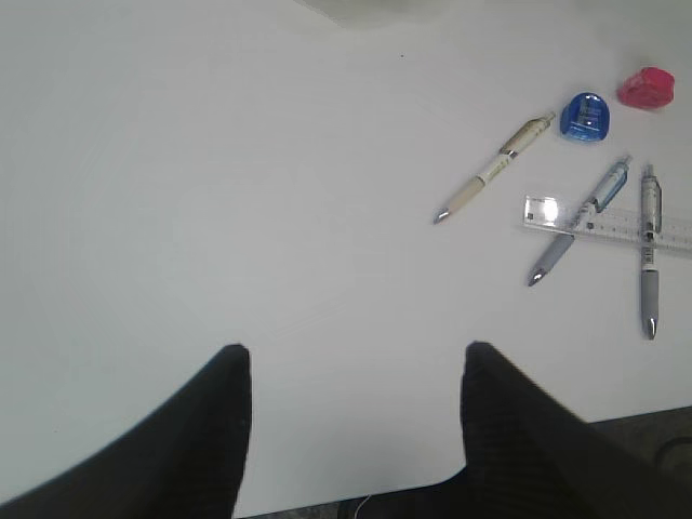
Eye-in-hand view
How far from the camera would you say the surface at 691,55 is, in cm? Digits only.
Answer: 49.8
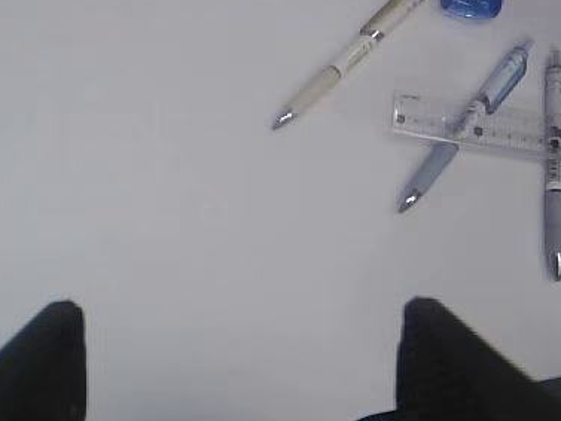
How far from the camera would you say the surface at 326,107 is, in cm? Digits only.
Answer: 45.7
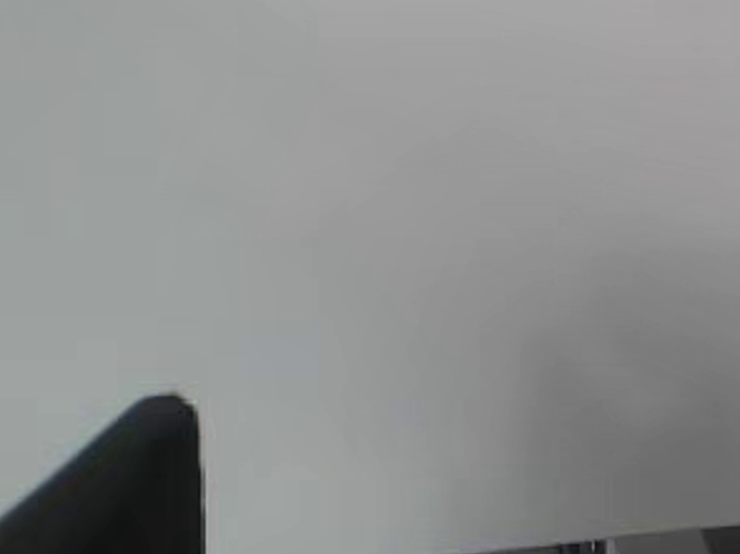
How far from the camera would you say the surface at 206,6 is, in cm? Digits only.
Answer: 31.9
